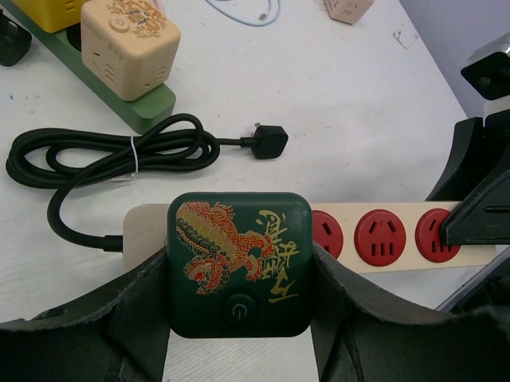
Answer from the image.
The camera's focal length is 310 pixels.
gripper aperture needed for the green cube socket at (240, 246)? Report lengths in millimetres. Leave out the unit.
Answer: 53
